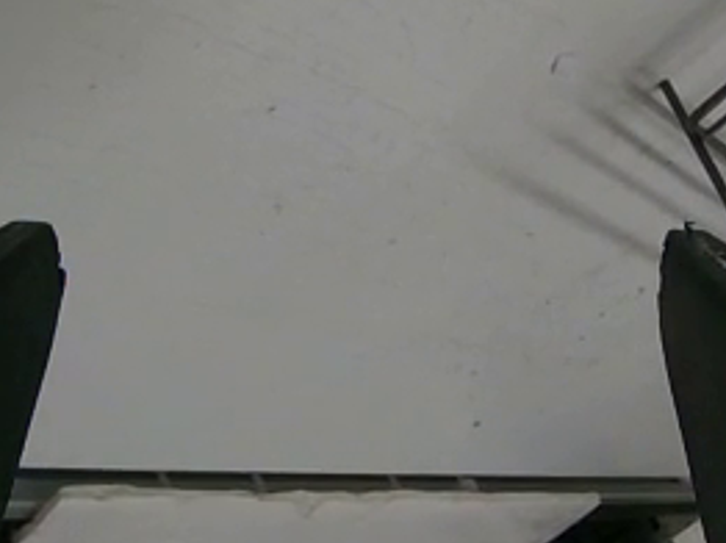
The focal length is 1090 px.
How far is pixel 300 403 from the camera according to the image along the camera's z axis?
16.73 inches

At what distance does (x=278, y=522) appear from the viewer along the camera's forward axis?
0.499m

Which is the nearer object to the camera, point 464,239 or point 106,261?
point 106,261

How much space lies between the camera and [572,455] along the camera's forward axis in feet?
2.057

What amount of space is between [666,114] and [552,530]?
0.400 metres

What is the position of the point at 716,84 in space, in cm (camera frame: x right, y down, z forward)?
(12.3, -6.5, 36.9)

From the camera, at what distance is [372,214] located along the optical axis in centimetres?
34.1

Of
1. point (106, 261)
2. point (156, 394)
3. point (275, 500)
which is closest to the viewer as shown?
point (106, 261)

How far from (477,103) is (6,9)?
0.476 ft

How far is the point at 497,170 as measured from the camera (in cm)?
35.2

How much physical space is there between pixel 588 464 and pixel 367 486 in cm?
18.5

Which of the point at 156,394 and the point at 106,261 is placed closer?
the point at 106,261

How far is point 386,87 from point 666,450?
48.5 cm

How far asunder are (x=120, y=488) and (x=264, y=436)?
57mm

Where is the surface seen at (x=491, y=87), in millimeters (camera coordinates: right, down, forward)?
(38, -54, 314)

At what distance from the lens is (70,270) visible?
299 millimetres

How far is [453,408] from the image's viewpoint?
0.496 m

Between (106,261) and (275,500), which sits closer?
(106,261)

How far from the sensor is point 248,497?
0.461m

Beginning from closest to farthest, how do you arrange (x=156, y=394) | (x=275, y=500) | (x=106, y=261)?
(x=106, y=261) < (x=156, y=394) < (x=275, y=500)

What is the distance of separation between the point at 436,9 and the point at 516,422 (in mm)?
309

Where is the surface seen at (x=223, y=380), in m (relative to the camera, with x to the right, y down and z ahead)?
(-0.048, 0.037, 0.384)

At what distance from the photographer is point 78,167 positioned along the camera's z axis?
0.879 ft
